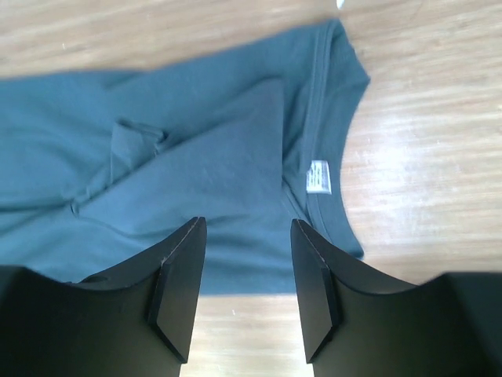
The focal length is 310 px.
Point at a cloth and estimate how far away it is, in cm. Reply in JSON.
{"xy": [114, 156], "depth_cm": 28.8}
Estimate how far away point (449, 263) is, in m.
0.27
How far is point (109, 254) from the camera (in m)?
0.32
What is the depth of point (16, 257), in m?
0.35
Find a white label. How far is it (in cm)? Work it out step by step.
Pixel: (318, 176)
Edges: (319, 160), (319, 192)
Apparent span = 192 − 160 = 32 px
Physical span ≈ 2.9 cm
Depth = focal length × physical span ÷ apparent span = 310 × 2.9 ÷ 32 = 28.1 cm
